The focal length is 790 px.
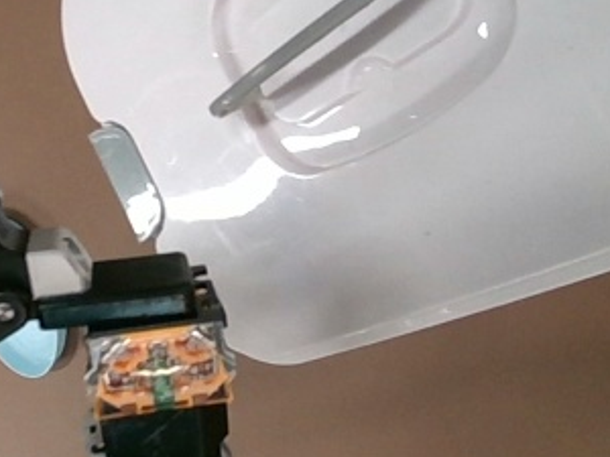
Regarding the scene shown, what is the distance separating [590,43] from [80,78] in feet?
0.829

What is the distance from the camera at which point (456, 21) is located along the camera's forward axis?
0.282 meters

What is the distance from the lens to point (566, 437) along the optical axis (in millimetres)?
474

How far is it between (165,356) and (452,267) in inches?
5.74

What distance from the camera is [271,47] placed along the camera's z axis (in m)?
0.332

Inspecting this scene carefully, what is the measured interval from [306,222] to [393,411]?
0.241 metres

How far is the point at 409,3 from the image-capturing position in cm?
28.9

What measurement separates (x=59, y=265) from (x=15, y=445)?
845 millimetres

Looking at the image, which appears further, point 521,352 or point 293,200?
point 521,352

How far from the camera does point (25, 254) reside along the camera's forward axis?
0.612 feet

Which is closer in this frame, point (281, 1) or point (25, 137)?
point (281, 1)

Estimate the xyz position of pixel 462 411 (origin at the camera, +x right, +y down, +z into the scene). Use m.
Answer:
(0.096, 0.114, 0.513)

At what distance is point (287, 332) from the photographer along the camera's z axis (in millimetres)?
373

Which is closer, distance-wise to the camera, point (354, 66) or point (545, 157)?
point (545, 157)

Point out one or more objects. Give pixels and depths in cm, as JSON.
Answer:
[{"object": "orange switch", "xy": [161, 378], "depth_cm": 19.9}]

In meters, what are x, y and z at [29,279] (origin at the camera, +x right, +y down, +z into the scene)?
(-0.068, 0.013, 0.188)

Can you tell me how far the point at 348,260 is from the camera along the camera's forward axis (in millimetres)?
340

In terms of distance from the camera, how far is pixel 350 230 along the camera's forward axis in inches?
13.18
